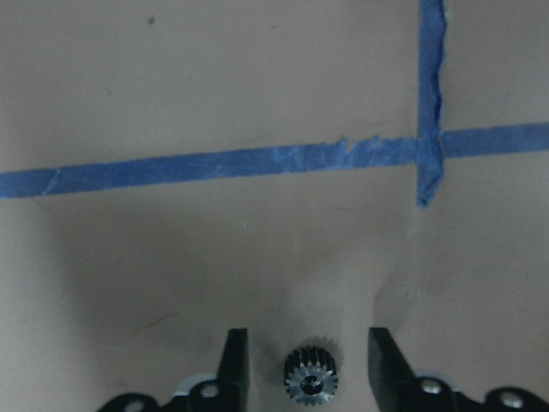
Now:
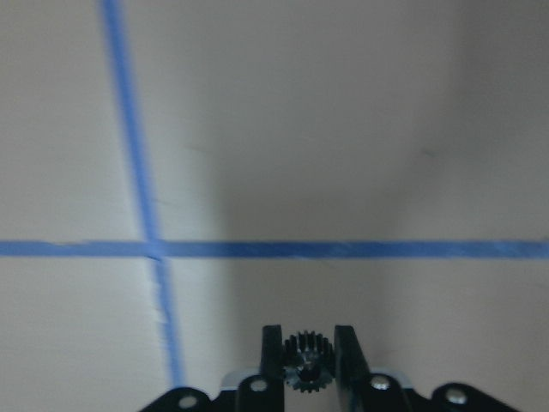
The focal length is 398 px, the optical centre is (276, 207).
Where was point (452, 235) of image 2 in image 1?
[216, 147]
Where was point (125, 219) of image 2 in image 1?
out of view
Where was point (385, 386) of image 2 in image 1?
on the gripper
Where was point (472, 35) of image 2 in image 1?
out of view
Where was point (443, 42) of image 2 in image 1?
out of view
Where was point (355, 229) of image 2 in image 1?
[78, 150]
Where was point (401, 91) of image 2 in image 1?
out of view
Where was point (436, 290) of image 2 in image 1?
[212, 231]
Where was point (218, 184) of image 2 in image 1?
out of view
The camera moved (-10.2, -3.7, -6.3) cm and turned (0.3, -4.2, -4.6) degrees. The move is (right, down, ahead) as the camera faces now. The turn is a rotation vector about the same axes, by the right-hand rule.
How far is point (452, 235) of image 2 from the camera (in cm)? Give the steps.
Match in image 1: (216, 147)
Lens distortion: small
With the camera's turn undone = (216, 147) rotated by (-0.3, 4.2, 4.6) degrees = (250, 146)
Shift in x = 250 - 452 = -202 px
Pixels from centre = 250 - 276 = -26 px
Depth = (focal length × move right - pixels from centre × move ahead) / shift = (398 × (-10.2) - (-26) × (-6.3)) / (-202) = (-4059.6 - 163.8) / (-202) = -4223.4 / (-202) = 20.9 cm
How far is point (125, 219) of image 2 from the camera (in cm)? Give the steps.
Match in image 1: out of view, so can't triangulate
Depth ≈ 22.5 cm
